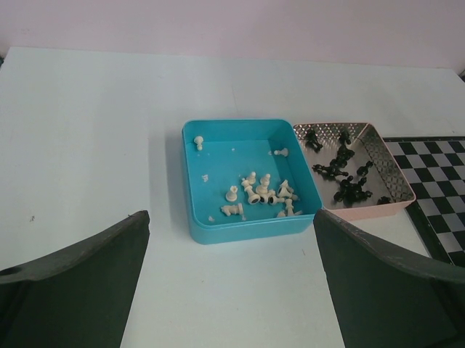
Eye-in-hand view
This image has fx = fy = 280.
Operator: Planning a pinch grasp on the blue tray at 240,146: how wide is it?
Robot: 18.9 cm.
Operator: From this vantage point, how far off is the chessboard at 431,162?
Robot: 54.9 cm.
